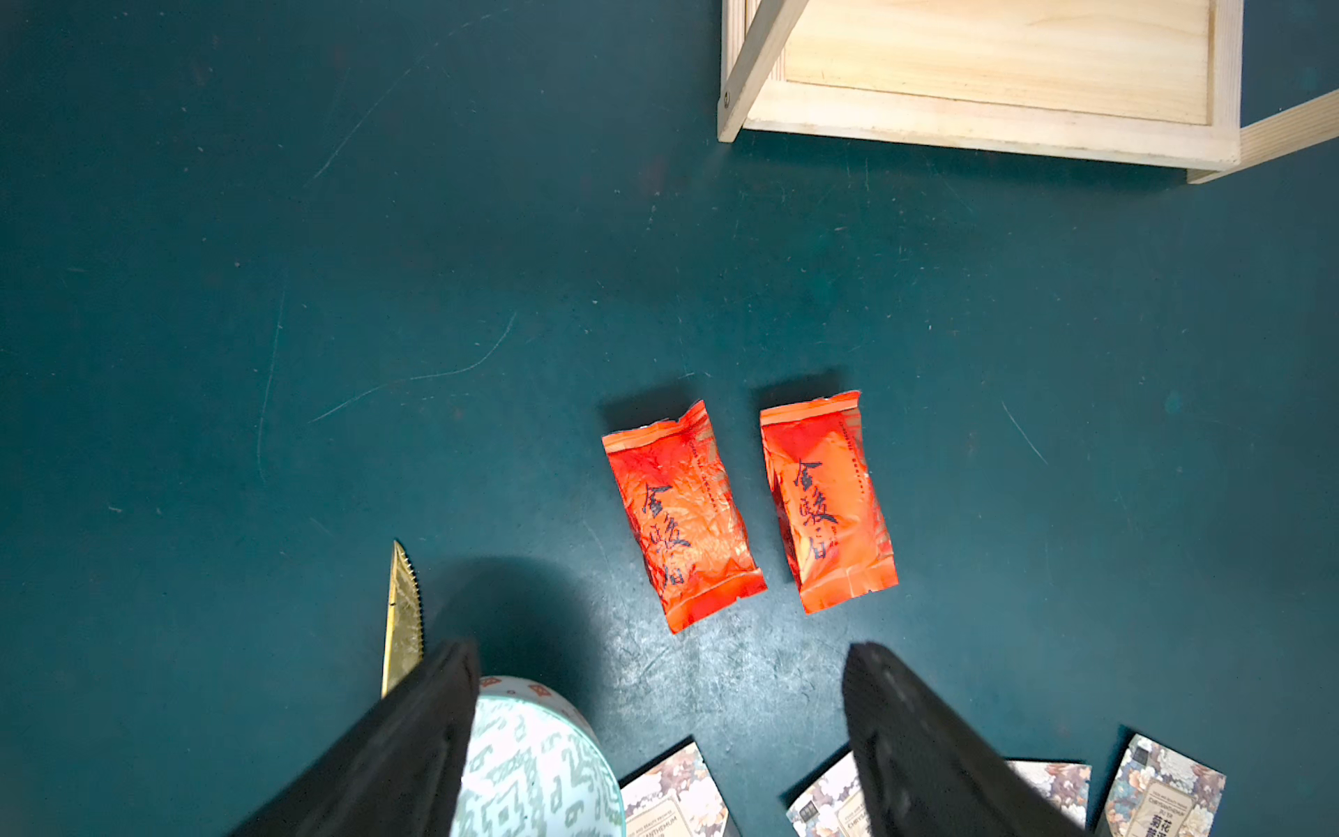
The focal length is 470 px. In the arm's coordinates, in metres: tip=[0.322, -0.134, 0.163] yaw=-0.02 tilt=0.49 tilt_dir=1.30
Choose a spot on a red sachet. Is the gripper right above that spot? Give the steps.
Red sachet: pixel (667, 466)
Going straight down, the gripper lands at: (626, 518)
Error right in the picture ≈ 0.020 m
Error up in the picture ≈ 0.023 m
Picture right, in the arm's axes = (cos(yaw), sin(yaw)) = (cos(-0.02), sin(-0.02)) = (1.000, -0.020)
Picture up, in the arm's axes = (-sin(yaw), cos(yaw)) = (0.020, 1.000)
Move = error right × picture right + error up × picture up = 0.020 × (1.000, -0.020) + 0.023 × (0.020, 1.000) = (0.020, 0.023) m
New position = tip + move = (0.322, -0.134) + (0.020, 0.023) = (0.342, -0.111) m
Distance to move = √(0.020² + 0.023²) = 0.030 m
Lined up (within 0.02 m)? 0.030 ≥ 0.02, so no
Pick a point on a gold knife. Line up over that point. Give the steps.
Gold knife: pixel (406, 605)
Going straight down, the gripper lands at: (626, 518)
Error right in the picture ≈ -0.109 m
Error up in the picture ≈ -0.042 m
Picture right, in the arm's axes = (cos(yaw), sin(yaw)) = (cos(-0.02), sin(-0.02)) = (1.000, -0.020)
Picture up, in the arm's axes = (-sin(yaw), cos(yaw)) = (0.020, 1.000)
Move = error right × picture right + error up × picture up = -0.109 × (1.000, -0.020) + (-0.042) × (0.020, 1.000) = (-0.110, -0.040) m
New position = tip + move = (0.322, -0.134) + (-0.110, -0.040) = (0.212, -0.174) m
Distance to move = √((-0.110)² + (-0.040)²) = 0.117 m
Lined up before moving (within 0.02 m)? 0.117 ≥ 0.02, so no
